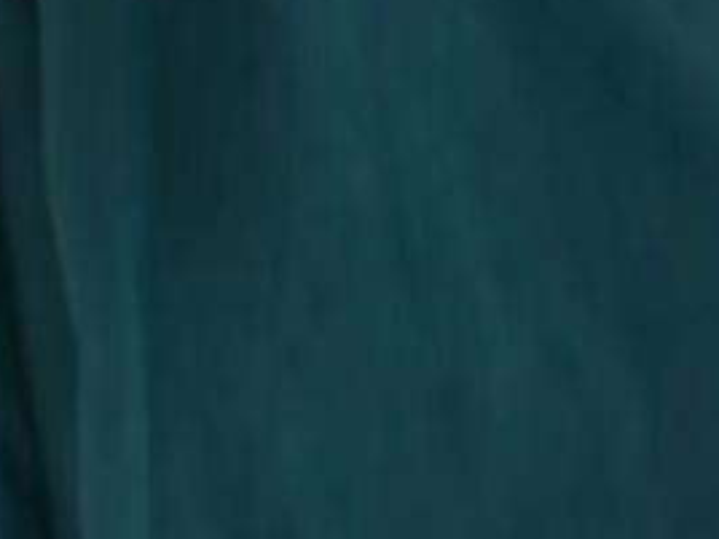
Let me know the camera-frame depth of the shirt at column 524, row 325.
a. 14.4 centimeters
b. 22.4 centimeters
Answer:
b. 22.4 centimeters
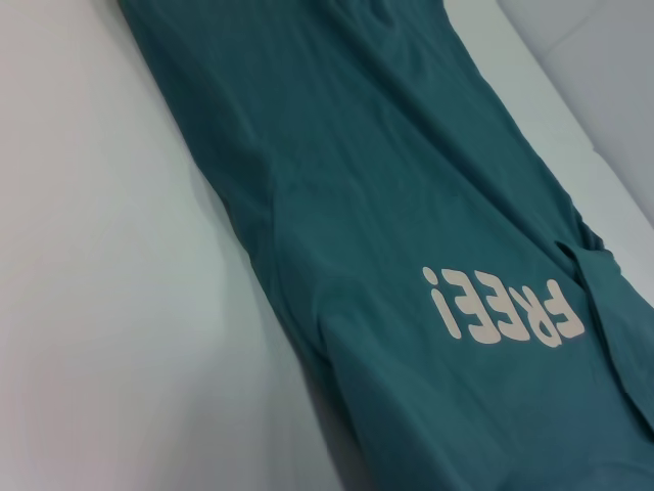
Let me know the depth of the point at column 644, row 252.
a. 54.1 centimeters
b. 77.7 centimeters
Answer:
b. 77.7 centimeters
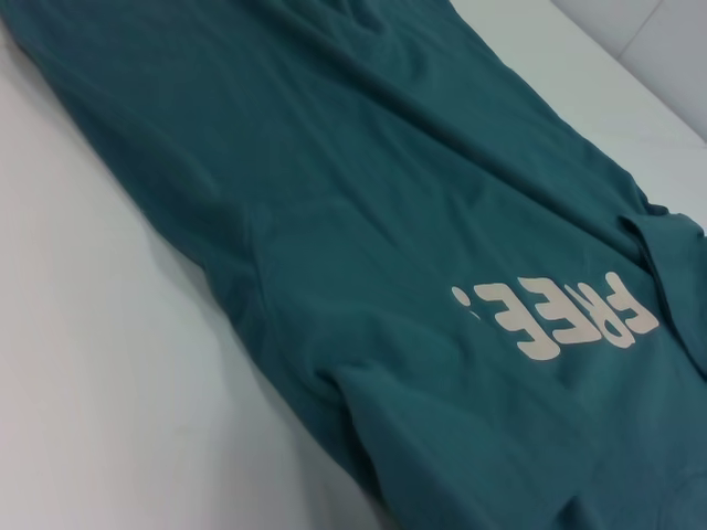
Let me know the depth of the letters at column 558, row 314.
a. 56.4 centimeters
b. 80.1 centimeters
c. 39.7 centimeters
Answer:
c. 39.7 centimeters
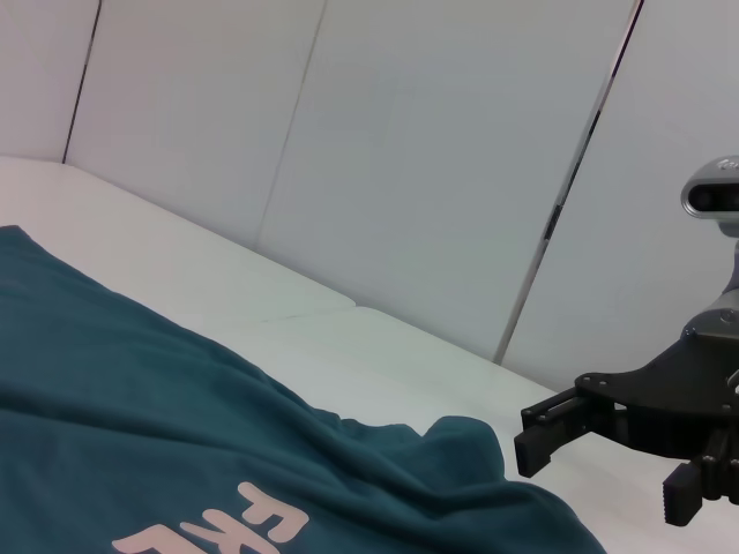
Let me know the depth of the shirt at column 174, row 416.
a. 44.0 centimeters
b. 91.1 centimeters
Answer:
a. 44.0 centimeters
